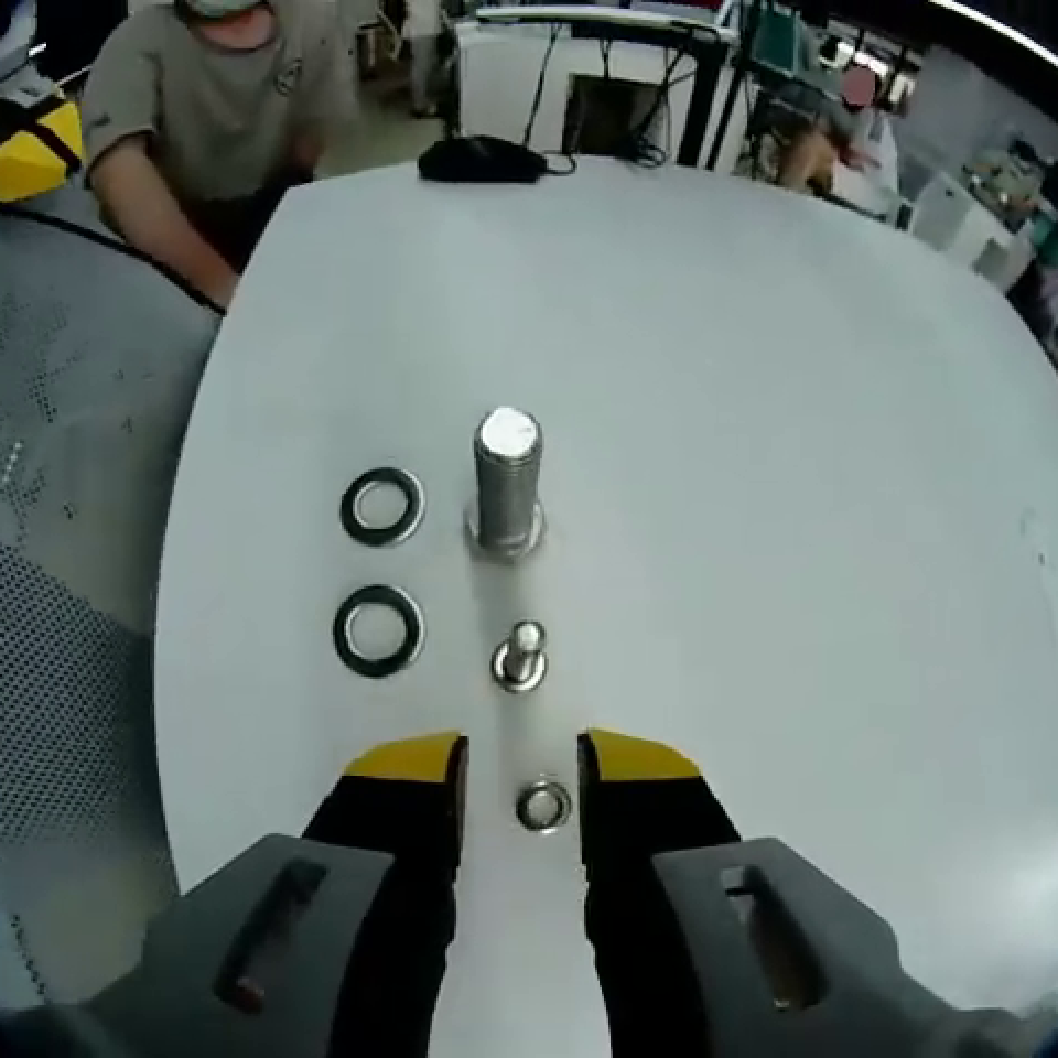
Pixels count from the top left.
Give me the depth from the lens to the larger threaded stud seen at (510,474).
Around 12.9 centimeters.

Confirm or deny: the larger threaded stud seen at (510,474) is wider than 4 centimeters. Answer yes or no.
No.

